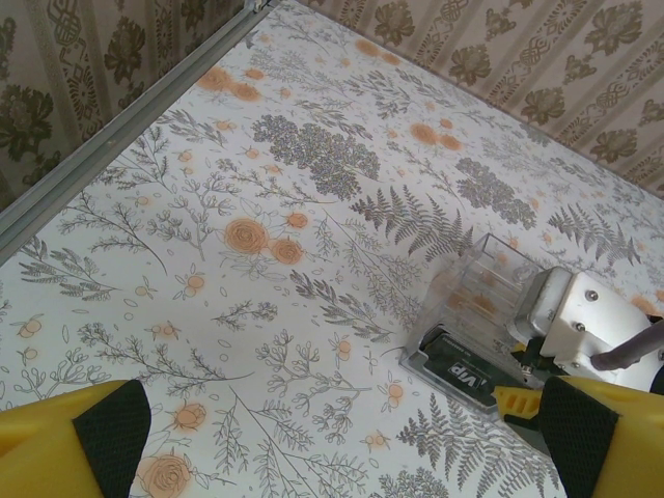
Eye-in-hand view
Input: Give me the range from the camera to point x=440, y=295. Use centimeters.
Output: 41.8 centimeters or so.
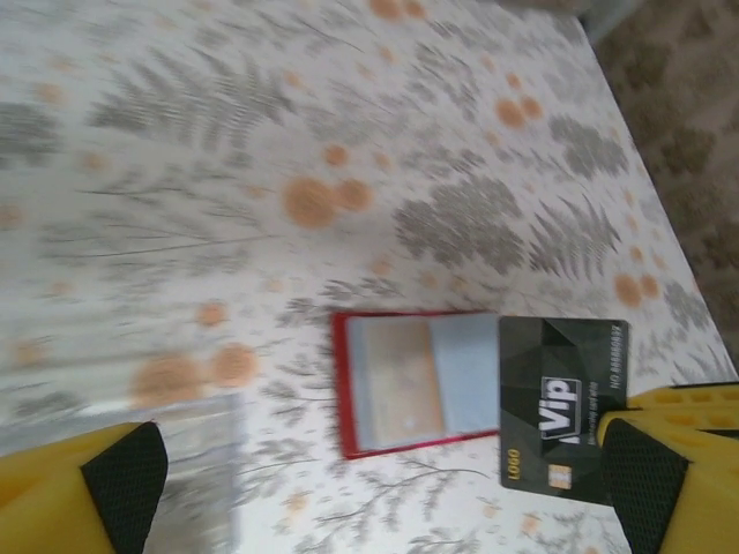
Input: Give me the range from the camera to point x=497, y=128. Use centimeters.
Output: 49.4 centimeters or so.
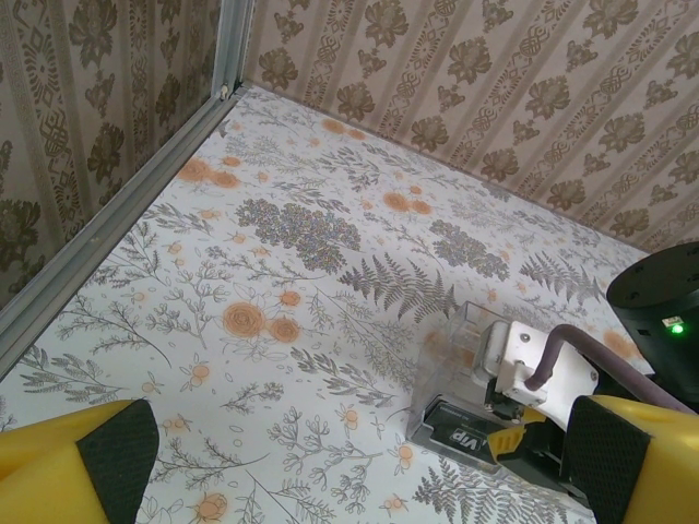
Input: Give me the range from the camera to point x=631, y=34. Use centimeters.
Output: 59.6 centimeters or so.
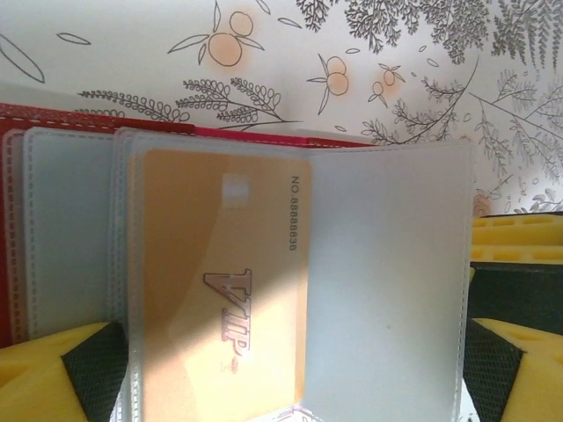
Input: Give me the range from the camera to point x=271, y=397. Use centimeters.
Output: 11.3 centimeters or so.
